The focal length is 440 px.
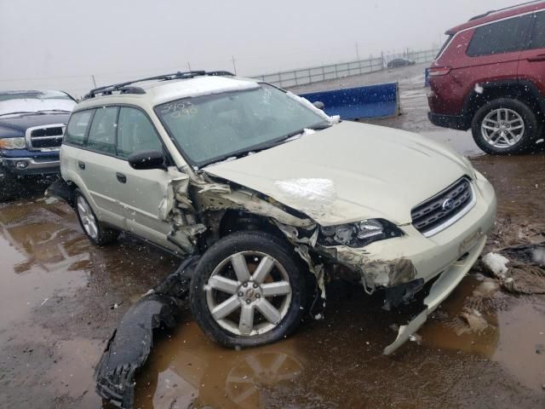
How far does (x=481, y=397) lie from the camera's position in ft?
7.52

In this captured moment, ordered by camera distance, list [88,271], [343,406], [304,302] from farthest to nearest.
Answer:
[88,271] > [304,302] > [343,406]

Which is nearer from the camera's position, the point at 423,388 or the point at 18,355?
the point at 423,388

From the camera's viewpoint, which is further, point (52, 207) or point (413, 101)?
point (413, 101)

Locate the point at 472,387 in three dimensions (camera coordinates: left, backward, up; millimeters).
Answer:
(-1076, -2369, -984)

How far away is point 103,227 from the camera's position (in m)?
4.99

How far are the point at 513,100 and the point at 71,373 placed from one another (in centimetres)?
585

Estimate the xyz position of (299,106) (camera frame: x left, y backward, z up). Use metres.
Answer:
(-0.26, -4.27, 0.95)

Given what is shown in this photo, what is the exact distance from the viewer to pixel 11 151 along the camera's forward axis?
7.76 meters

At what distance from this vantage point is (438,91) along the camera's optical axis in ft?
20.4

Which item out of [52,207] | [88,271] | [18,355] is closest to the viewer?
[18,355]

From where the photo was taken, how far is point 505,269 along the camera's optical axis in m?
3.26

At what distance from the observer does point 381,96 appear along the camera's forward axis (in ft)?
35.6

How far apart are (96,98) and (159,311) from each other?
260 centimetres

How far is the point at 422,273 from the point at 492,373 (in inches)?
26.5

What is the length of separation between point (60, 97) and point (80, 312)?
7553 millimetres

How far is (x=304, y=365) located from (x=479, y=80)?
4789 mm

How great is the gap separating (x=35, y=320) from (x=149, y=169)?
1.79 meters

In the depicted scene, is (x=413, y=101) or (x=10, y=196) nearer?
(x=10, y=196)

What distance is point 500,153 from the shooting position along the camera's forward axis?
618cm

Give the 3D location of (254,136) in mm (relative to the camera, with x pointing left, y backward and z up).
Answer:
(150, -3598, 554)

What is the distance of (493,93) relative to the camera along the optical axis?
590cm

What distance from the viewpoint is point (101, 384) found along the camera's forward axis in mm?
2586
